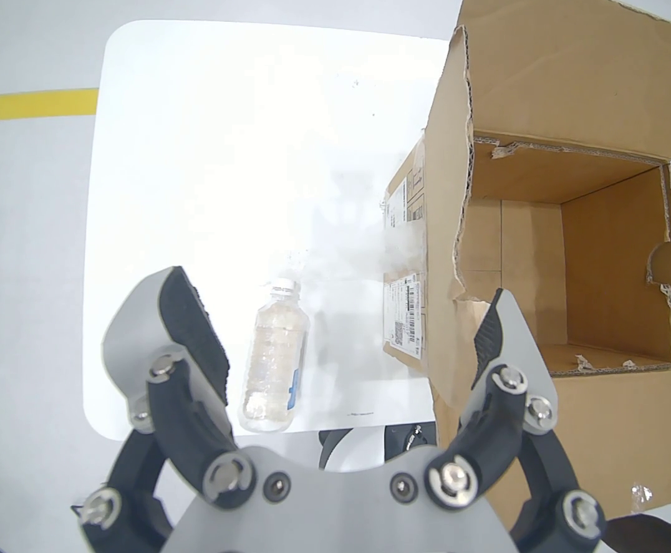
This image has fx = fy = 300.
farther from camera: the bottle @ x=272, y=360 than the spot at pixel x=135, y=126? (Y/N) N
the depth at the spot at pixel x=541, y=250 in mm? 451
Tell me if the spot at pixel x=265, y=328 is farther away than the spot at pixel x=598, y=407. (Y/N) Y
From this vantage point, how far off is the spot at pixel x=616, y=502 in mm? 223
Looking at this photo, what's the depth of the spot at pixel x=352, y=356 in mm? 416
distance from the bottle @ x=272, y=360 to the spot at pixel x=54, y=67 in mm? 1410
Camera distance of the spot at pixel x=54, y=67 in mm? 991
